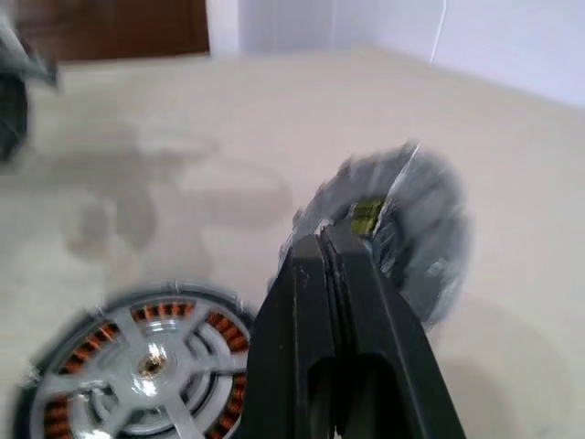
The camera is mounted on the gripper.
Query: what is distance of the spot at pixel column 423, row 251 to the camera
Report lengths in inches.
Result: about 4.6 in
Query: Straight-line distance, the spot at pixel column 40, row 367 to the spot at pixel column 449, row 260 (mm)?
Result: about 158 mm
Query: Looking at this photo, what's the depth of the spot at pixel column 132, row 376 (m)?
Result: about 0.147 m
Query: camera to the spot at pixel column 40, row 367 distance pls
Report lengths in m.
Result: about 0.143 m
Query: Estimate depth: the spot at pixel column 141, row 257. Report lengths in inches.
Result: about 9.4 in
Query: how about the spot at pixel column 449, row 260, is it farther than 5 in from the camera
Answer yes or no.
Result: no
